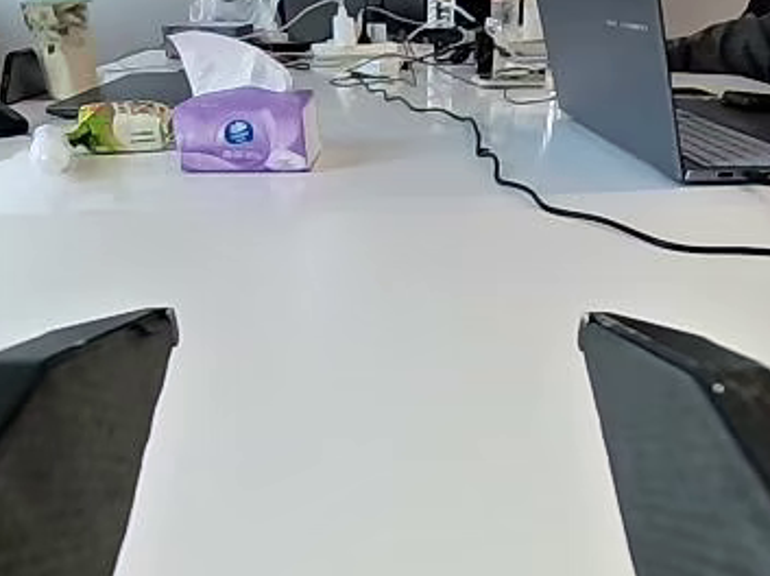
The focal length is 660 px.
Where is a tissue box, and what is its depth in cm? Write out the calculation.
Pixel: (234, 132)
Endpoints: (247, 88), (247, 171)
Apparent size = 171 - 88 = 83 px
Physical size ≈ 7.0 cm
Distance = focal length × physical size / apparent size = 660 × 7.0 / 83 = 55.7 cm
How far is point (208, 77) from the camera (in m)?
0.600
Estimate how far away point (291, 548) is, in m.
0.203
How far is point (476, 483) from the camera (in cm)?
22.6
